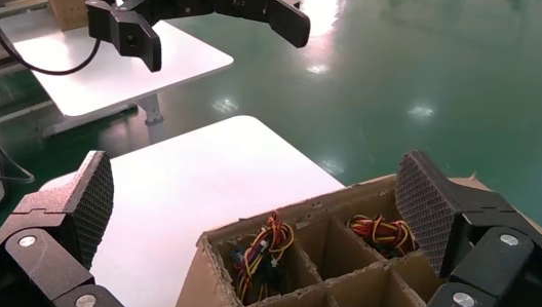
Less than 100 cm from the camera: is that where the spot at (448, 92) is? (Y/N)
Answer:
N
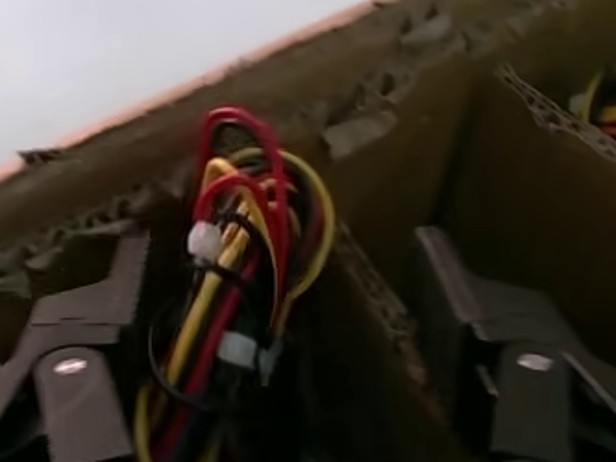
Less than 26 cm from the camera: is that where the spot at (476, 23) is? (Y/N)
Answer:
Y
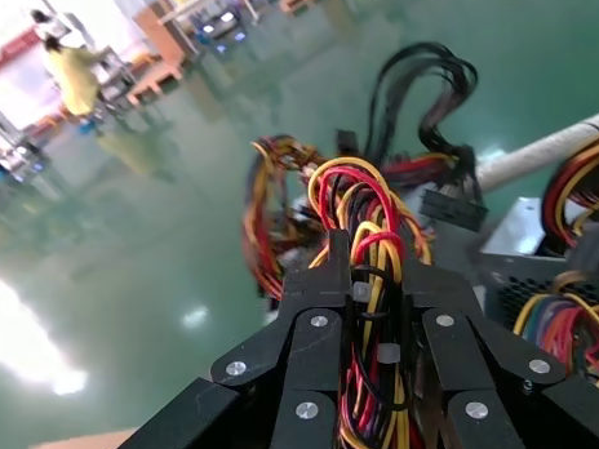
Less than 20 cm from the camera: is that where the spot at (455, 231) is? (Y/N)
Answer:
N
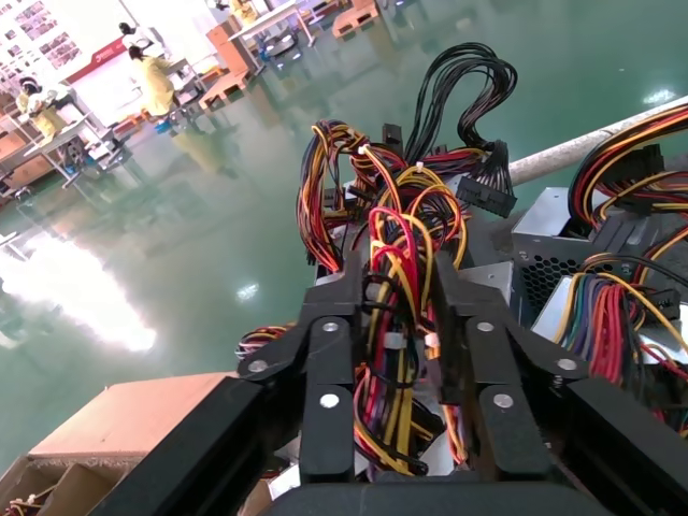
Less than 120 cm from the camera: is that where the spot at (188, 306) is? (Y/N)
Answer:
N
